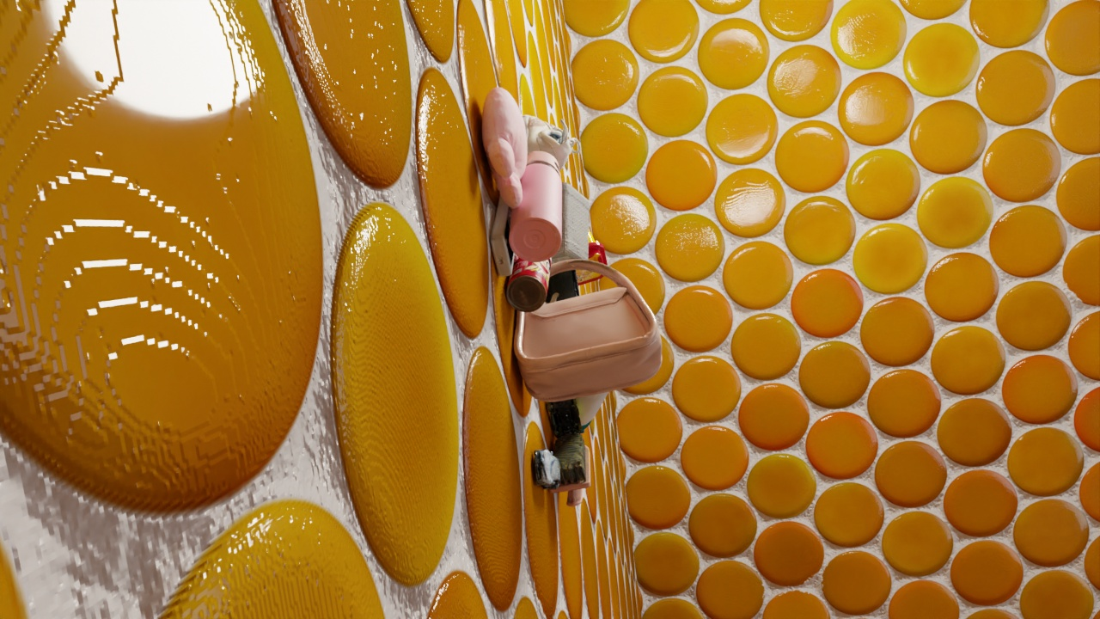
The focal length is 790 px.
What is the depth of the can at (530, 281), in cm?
107.9
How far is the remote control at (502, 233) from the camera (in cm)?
102.8
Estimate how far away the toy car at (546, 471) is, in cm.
110.3
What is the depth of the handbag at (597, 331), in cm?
109.6
